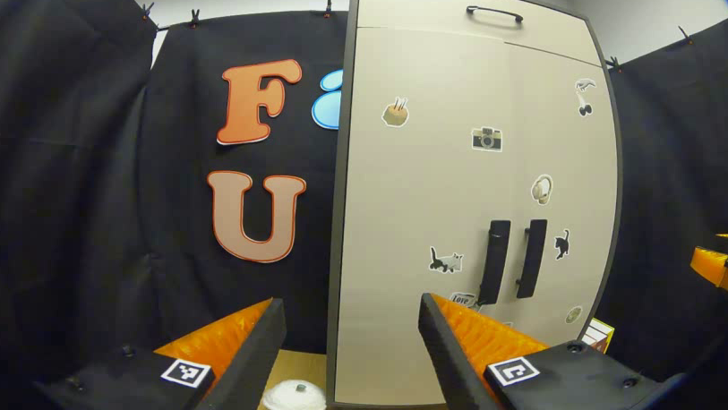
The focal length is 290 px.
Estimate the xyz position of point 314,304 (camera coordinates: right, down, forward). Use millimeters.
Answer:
(-155, 375, 877)

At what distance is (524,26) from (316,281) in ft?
3.101

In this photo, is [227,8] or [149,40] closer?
[149,40]

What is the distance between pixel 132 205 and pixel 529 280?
3.363 ft

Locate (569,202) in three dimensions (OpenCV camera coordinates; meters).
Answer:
(0.367, 0.009, 0.416)

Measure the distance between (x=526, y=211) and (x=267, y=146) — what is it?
2.418 ft

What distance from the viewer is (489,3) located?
15.66 inches

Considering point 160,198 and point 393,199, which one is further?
point 160,198

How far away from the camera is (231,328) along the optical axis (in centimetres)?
10.8

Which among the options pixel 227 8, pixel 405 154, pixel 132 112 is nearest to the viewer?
pixel 405 154

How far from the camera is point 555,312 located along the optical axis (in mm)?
434

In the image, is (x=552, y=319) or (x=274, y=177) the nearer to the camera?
(x=552, y=319)

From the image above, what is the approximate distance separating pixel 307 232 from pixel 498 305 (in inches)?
23.41

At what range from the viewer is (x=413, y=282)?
420 mm

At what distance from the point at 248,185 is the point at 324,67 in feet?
1.737

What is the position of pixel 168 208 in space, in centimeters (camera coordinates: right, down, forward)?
(-63.9, 3.3, 78.8)

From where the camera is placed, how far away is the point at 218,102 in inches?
32.76

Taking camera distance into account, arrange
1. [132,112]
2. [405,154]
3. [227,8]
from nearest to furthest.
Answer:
[405,154] < [132,112] < [227,8]

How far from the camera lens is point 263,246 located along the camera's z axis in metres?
0.855

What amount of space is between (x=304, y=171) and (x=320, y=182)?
6.1 centimetres

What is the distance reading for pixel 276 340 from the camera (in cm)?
12.8

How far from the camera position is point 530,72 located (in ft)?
1.303

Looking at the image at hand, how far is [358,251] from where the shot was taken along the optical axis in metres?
0.419
